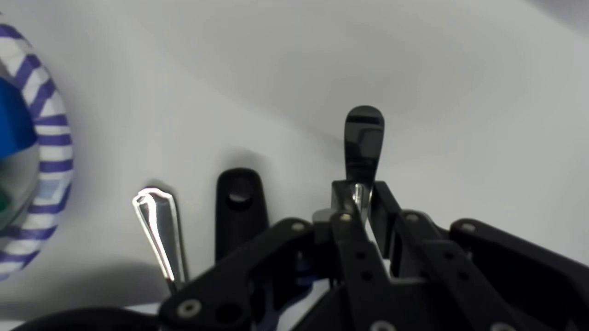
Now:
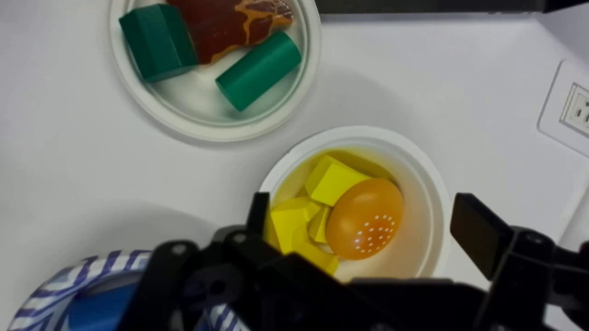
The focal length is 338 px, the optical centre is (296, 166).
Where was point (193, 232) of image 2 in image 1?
out of view
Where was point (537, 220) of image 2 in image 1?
out of view
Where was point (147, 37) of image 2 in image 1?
out of view
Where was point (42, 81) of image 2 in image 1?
out of view
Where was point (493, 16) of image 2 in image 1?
out of view
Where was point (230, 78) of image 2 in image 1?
out of view
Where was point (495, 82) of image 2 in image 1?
out of view
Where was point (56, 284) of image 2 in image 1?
out of view
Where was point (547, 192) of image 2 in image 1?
out of view
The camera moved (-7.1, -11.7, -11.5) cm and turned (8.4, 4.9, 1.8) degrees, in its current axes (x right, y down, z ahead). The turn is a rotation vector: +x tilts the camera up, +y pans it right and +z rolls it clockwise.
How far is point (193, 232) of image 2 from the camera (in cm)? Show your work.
In image 1: out of view, so can't triangulate
Depth ≈ 26.9 cm
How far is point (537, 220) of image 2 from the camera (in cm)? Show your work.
In image 1: out of view, so can't triangulate
Depth ≈ 35.3 cm
